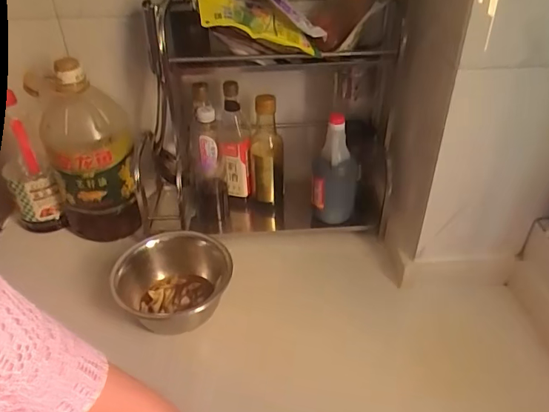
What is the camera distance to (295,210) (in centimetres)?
111.3

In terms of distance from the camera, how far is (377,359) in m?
0.828

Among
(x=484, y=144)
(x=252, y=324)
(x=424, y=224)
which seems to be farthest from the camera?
(x=252, y=324)

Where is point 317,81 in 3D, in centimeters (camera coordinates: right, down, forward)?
(7.7, -22.3, 83.1)

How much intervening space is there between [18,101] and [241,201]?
1.484ft

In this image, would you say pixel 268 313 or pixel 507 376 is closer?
pixel 507 376

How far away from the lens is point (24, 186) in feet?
2.862

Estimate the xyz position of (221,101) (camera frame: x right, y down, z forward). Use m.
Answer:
(-0.098, -0.195, 0.861)

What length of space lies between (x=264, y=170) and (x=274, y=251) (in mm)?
161

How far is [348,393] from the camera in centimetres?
82.0

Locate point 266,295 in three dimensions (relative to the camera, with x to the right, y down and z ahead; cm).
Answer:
(-1.6, 17.2, 88.9)

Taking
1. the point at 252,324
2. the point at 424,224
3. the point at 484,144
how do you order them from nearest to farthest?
1. the point at 484,144
2. the point at 424,224
3. the point at 252,324

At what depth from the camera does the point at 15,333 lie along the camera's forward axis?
0.299 metres

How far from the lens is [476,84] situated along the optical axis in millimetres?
626

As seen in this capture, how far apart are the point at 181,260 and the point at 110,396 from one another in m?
0.454

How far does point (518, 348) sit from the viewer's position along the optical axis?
2.527 ft

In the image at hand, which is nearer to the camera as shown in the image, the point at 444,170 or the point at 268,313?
the point at 444,170

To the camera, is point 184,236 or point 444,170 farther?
point 184,236

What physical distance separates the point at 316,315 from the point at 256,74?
0.454 m

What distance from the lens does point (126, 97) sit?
882 millimetres

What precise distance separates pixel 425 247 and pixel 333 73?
336 mm

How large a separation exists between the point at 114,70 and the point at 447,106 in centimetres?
59.4

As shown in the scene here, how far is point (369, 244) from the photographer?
90.4 cm
